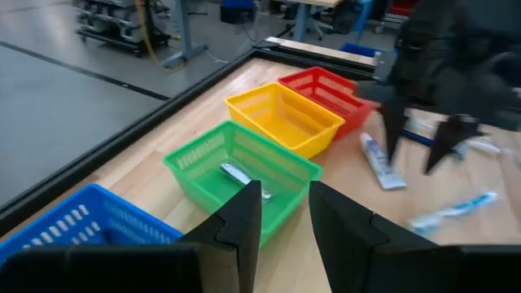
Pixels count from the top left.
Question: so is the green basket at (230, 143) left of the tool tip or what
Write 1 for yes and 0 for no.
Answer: 1

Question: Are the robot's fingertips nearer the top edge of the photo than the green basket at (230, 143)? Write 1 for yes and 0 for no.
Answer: 0

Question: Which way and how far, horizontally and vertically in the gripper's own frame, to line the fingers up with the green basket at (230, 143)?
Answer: left: 0.056 meters, down: 0.065 meters

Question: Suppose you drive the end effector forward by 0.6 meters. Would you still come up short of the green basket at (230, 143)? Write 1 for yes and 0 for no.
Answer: 0

